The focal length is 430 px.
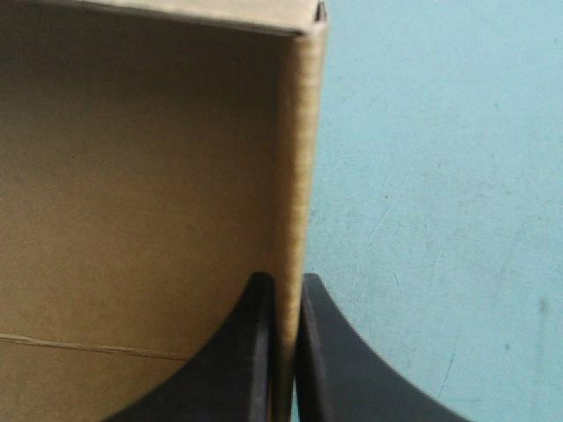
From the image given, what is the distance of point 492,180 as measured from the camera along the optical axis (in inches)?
12.06

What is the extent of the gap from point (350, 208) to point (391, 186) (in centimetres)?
3.4

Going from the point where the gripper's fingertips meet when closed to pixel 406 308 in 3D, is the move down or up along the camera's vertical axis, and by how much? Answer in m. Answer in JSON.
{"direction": "down", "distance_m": 0.041}

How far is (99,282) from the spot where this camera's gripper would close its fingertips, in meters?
0.09

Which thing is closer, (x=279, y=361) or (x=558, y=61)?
(x=279, y=361)

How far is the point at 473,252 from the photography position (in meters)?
0.29

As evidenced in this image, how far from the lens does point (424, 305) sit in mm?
273

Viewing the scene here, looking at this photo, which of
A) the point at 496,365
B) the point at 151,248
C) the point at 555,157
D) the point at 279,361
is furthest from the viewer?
the point at 555,157

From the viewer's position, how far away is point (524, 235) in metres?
0.29

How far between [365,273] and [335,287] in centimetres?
2.1

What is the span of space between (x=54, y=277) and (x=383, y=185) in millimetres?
205

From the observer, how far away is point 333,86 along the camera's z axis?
0.32 metres

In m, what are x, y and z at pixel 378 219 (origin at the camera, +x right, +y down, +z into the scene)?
(0.065, 0.019, 0.289)

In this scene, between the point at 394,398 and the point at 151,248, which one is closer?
the point at 394,398

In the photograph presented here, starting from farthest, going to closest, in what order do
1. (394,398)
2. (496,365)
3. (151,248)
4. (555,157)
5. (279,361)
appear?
(555,157), (496,365), (151,248), (279,361), (394,398)

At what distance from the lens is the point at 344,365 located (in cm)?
7.6

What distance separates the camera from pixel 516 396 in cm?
26.1

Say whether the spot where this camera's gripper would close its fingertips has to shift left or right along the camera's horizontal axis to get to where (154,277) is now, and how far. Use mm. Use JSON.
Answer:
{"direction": "left", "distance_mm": 50}

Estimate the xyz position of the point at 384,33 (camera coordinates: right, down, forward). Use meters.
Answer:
(0.081, -0.122, 0.340)

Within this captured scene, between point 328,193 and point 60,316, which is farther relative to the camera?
point 328,193

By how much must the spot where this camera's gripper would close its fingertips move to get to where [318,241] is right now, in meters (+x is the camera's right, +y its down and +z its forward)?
(0.023, 0.001, 0.157)

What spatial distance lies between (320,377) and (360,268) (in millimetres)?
210

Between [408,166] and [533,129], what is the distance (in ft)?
0.34

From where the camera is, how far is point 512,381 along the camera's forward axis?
0.865 feet

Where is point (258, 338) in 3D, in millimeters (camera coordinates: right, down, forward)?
(-4, 29, 85)

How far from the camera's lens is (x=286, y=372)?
0.10m

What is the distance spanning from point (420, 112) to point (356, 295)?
14.3cm
